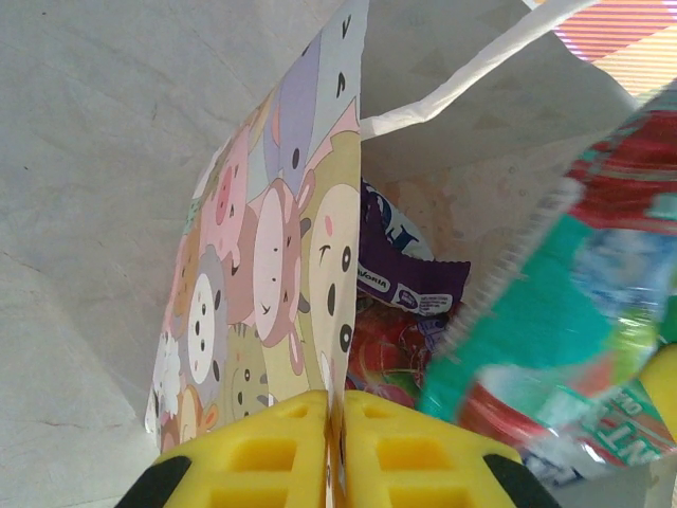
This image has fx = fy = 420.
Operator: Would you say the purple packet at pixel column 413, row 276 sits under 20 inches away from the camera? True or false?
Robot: true
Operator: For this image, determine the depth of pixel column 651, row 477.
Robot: 6.1 inches
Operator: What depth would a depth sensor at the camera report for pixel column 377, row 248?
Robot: 7.6 inches
